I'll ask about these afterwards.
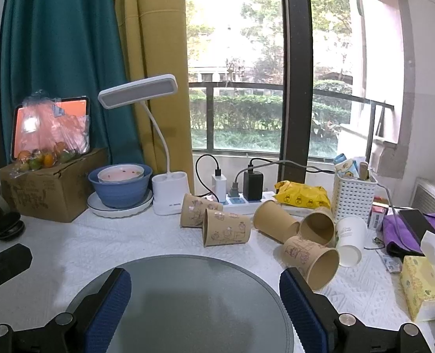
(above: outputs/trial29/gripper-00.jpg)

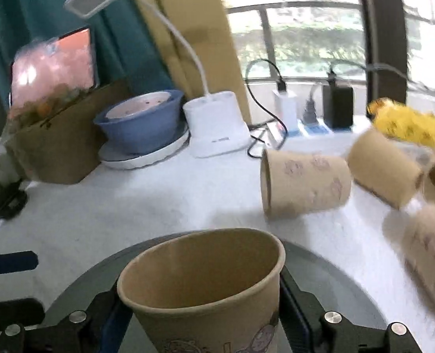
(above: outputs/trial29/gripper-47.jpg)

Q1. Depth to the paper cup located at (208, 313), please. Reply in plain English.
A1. 6.3 centimeters.

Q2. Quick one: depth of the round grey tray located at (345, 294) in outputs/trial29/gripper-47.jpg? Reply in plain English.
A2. Looks like 15.5 centimeters.

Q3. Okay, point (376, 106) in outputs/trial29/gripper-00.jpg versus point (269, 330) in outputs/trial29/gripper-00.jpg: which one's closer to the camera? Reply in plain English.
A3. Point (269, 330) in outputs/trial29/gripper-00.jpg is nearer the lens.

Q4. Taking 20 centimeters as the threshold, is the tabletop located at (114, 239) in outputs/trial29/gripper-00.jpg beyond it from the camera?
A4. Yes

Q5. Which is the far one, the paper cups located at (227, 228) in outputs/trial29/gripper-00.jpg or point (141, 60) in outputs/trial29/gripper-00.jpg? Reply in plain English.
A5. Point (141, 60) in outputs/trial29/gripper-00.jpg is further.

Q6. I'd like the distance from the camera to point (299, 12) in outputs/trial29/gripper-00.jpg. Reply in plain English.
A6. Somewhere near 52.6 centimeters.

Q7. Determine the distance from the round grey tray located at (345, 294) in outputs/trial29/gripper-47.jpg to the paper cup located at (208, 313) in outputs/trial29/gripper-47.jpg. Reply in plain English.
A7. Looks like 14.8 centimeters.

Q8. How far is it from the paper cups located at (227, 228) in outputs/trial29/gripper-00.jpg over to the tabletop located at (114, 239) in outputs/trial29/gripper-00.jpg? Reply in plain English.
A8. The distance is about 23.4 centimeters.

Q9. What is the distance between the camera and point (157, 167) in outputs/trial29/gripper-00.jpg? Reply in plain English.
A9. Point (157, 167) in outputs/trial29/gripper-00.jpg sits about 63.1 centimeters away.

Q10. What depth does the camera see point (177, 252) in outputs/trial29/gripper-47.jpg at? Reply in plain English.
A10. About 11.4 centimeters from the camera.

